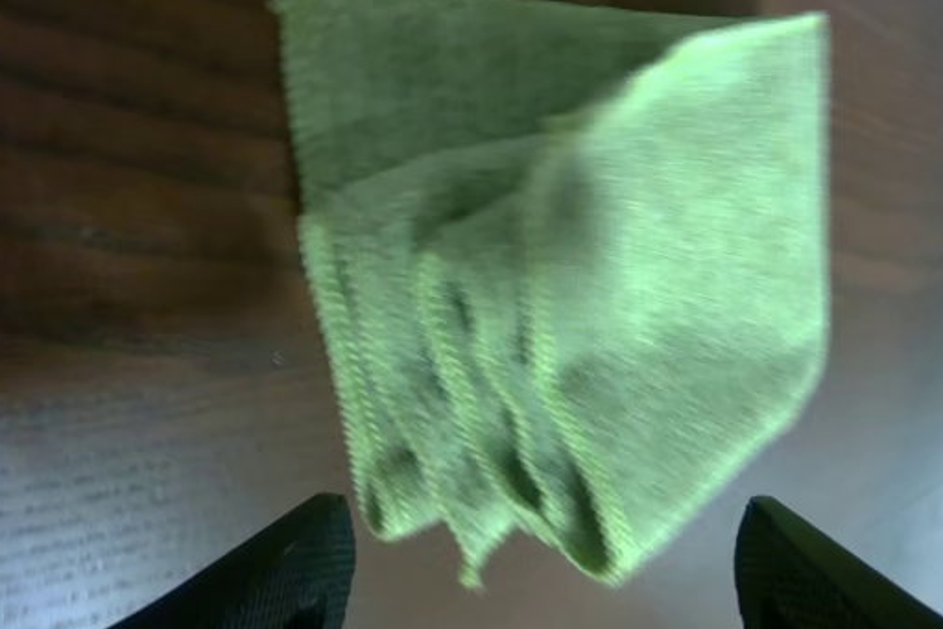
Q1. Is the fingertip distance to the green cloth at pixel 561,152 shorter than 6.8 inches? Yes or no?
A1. yes

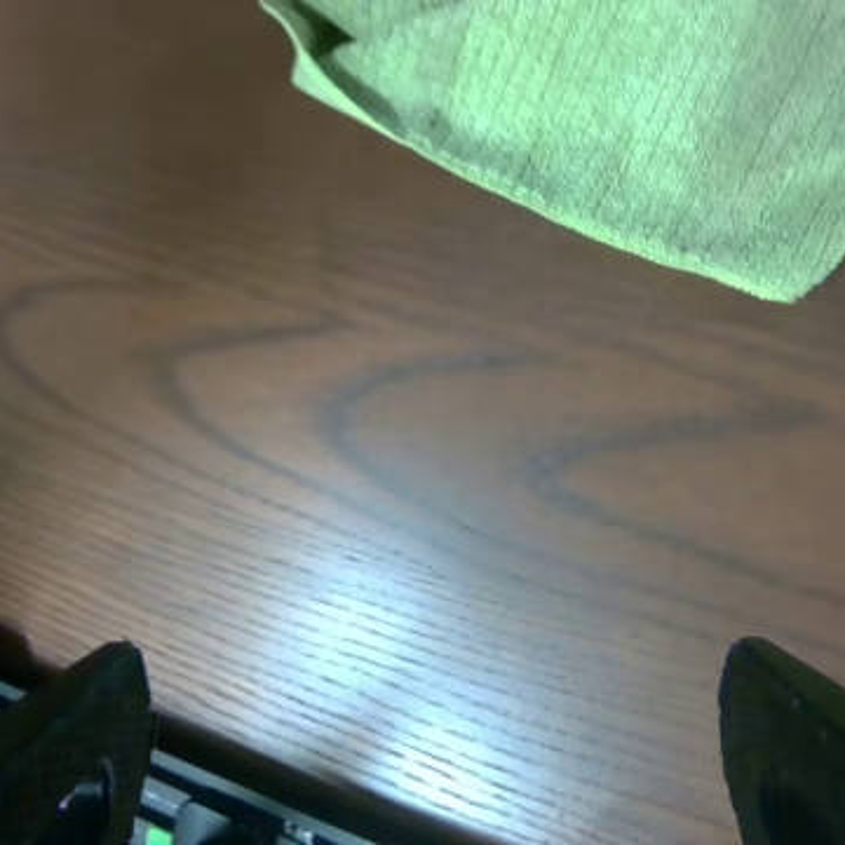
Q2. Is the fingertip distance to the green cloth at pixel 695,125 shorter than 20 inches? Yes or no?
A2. yes

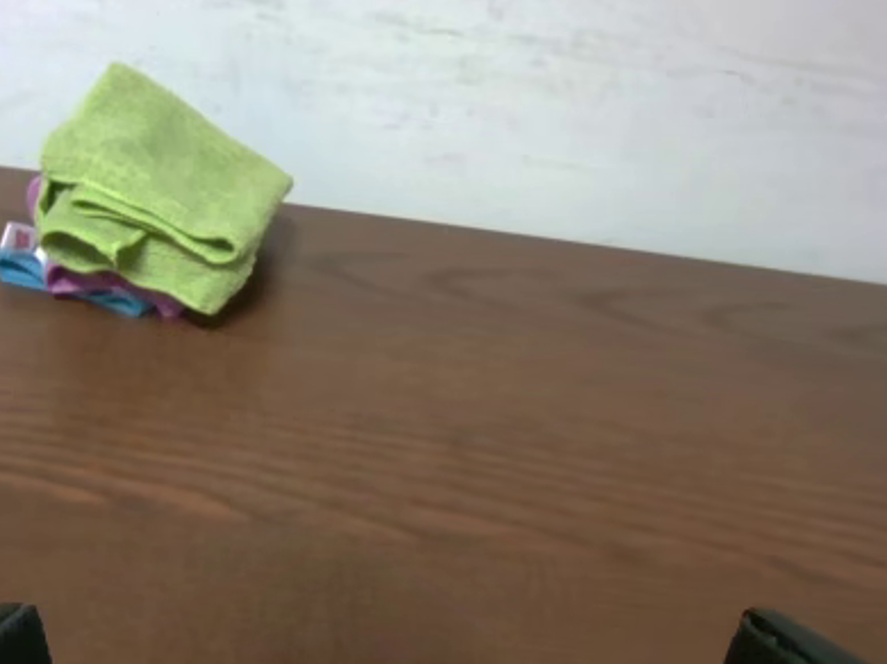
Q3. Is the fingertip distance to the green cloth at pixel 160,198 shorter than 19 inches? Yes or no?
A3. yes

